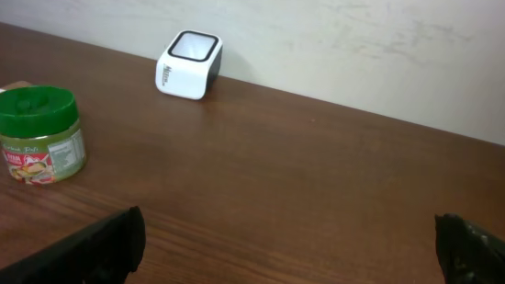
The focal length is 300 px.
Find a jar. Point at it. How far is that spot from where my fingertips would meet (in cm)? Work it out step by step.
Where the fingertips would meet: at (283, 229), depth ≈ 9.5 cm
Jar: at (36, 123), depth ≈ 27.4 cm
Forward = object depth - fingertip depth = 27.4 - 9.5 = 17.9 cm
Right of the fingertips ≈ -22.9 cm
Down from the fingertips ≈ -3.1 cm
Total distance = √(forward² + right² + down²) = √(17.9² + (-22.9)² + (-3.1)²) = 29.2 cm
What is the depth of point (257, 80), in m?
0.65
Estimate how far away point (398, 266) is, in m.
0.30
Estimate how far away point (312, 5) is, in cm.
55.8
